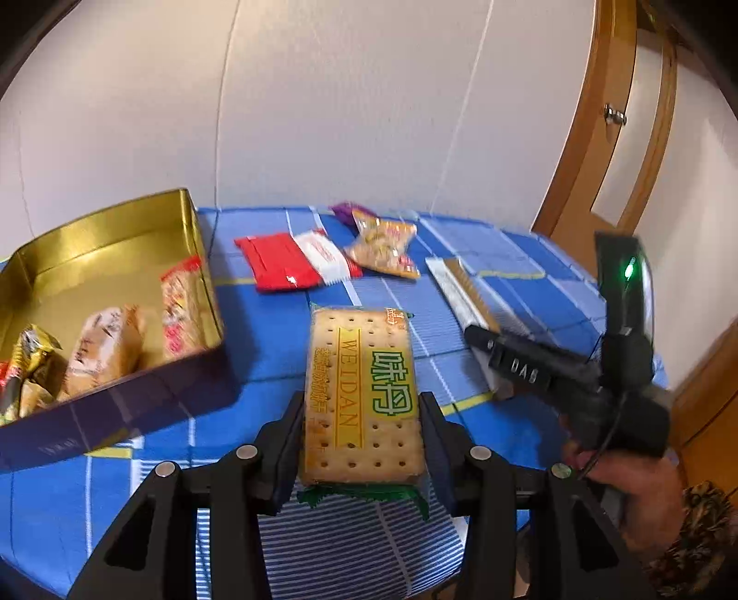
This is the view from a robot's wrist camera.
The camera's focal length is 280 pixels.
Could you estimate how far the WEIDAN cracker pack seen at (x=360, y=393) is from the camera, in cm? 11.1 centimetres.
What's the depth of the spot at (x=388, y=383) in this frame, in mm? 115 millimetres.
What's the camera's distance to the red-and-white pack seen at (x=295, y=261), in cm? 25.4 centimetres.
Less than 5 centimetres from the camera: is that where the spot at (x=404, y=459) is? No.
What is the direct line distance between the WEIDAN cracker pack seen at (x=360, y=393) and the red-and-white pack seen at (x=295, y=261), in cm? 17.7 centimetres.
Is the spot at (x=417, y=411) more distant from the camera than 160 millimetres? No.
